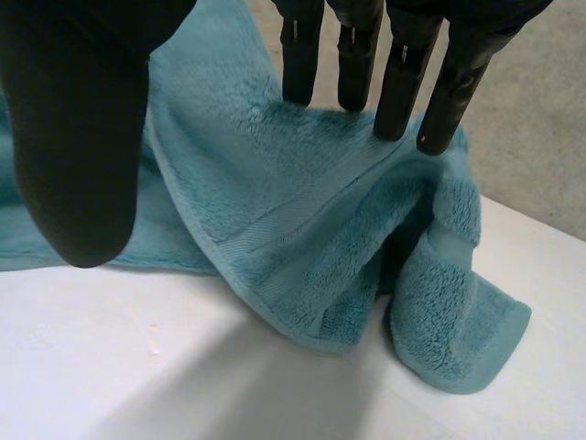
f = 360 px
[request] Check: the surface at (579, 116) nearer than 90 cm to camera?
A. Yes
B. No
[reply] A.
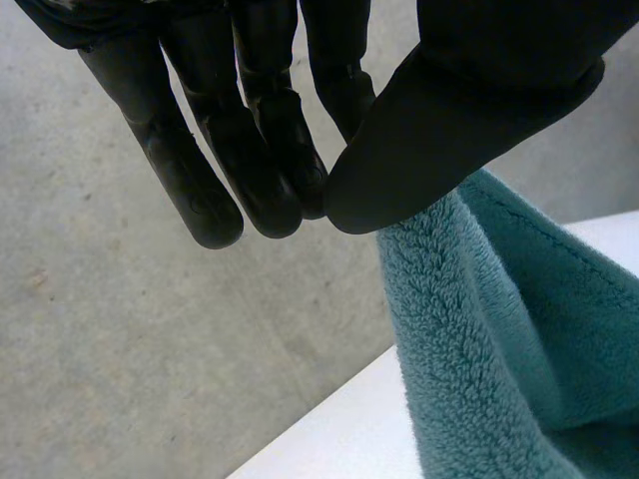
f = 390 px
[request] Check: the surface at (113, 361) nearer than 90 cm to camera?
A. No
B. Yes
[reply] B.
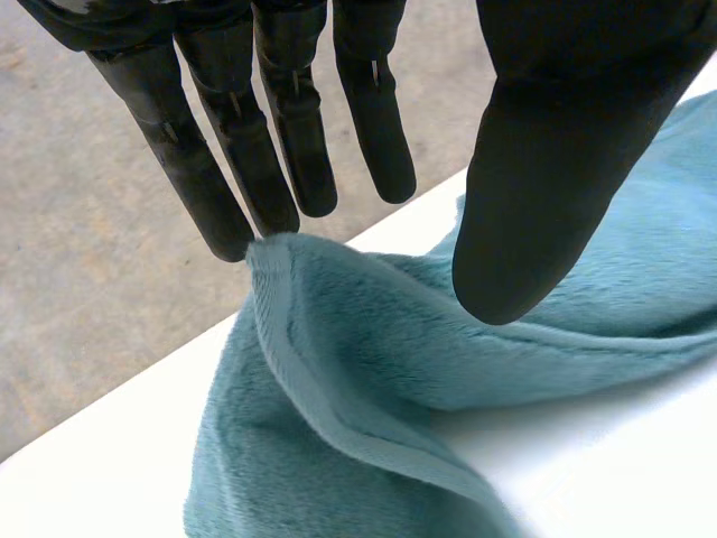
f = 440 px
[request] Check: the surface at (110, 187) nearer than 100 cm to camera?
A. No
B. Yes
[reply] B.
